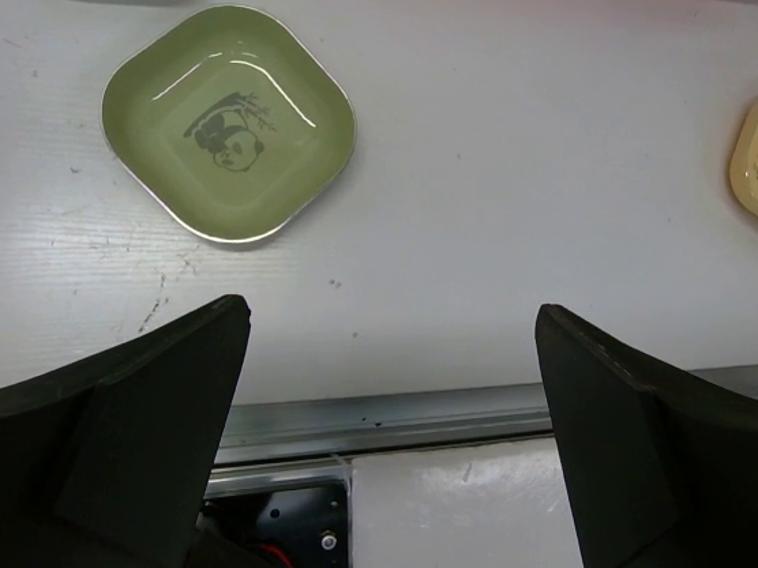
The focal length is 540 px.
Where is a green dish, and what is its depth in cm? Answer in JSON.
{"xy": [233, 125], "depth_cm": 38.0}
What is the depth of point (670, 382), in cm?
8.7
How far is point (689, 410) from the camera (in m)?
0.07
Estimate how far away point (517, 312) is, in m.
0.43
